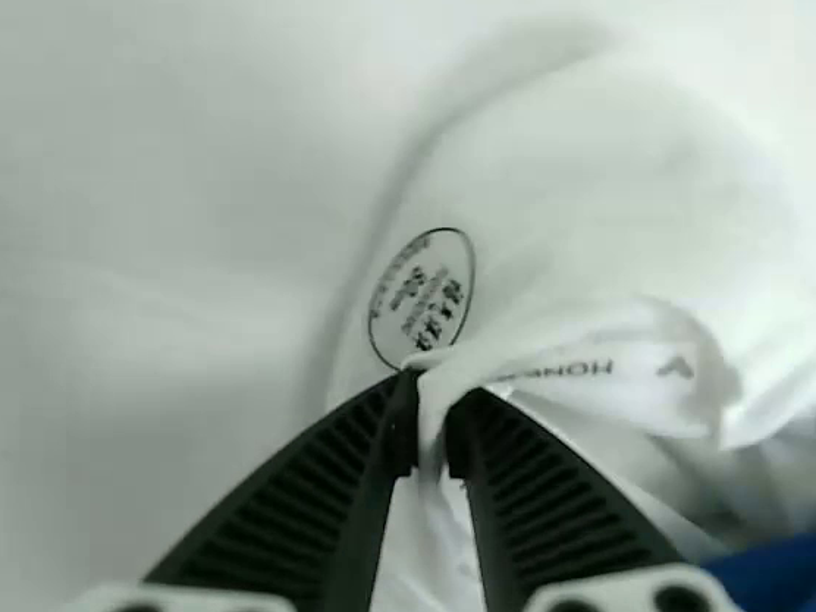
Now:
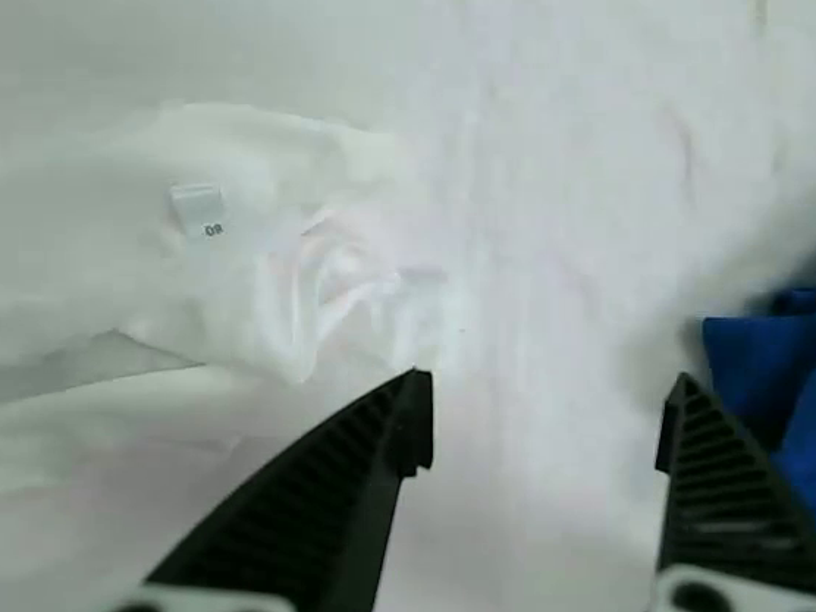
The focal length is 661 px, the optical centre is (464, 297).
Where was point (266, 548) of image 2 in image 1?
on the gripper
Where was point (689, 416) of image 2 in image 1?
on the gripper
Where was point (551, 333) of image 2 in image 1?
out of view
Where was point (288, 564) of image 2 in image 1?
on the gripper
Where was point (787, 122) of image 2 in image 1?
out of view
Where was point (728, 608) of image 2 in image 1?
on the gripper
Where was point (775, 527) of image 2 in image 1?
on the gripper
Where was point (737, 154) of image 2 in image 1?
out of view
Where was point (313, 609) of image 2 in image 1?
on the gripper
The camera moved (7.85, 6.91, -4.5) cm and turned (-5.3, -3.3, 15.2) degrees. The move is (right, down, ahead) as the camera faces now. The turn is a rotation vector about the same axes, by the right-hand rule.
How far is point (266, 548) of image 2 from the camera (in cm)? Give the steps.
Match in image 1: it moves with the camera, so can't triangulate
Depth ~ 8.6 cm
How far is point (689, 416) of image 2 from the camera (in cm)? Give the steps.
Match in image 1: it moves with the camera, so can't triangulate
Depth ~ 11.4 cm
